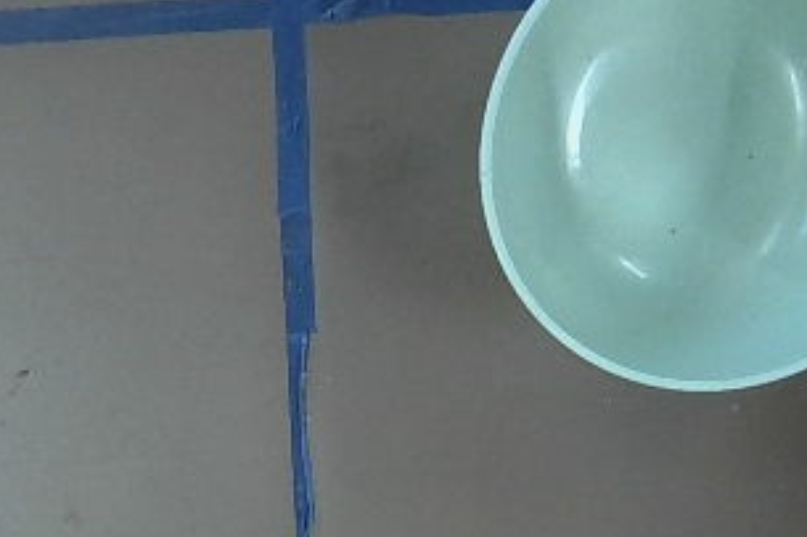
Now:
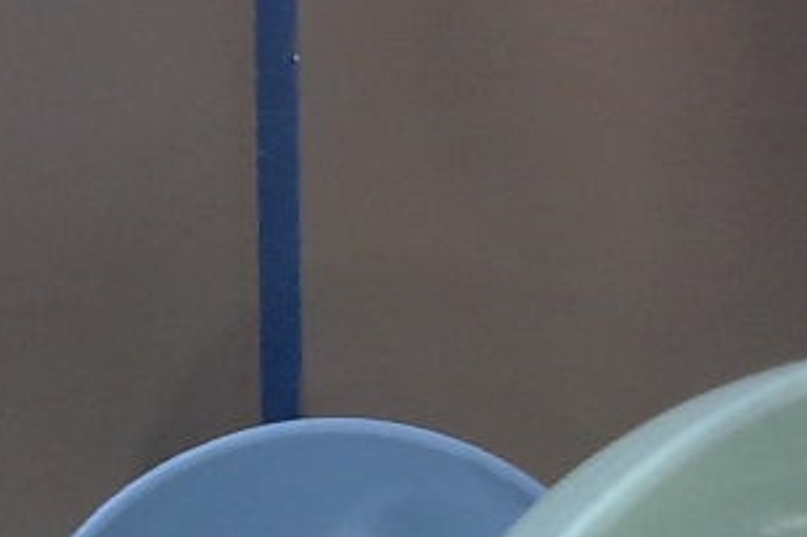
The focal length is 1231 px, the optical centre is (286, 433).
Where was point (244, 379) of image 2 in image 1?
out of view
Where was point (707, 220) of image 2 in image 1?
out of view
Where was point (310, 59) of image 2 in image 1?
out of view
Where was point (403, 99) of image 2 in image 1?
out of view
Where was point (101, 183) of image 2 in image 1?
out of view
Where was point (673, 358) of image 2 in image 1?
out of view
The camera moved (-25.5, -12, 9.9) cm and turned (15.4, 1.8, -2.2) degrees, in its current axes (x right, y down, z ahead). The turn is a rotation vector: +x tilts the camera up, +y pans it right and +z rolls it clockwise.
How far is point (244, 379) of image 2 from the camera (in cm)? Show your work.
Match in image 1: out of view, so can't triangulate
Depth by eye ≈ 29.1 cm
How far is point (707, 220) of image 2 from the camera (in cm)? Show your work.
Match in image 1: out of view, so can't triangulate
Depth by eye ≈ 29.3 cm
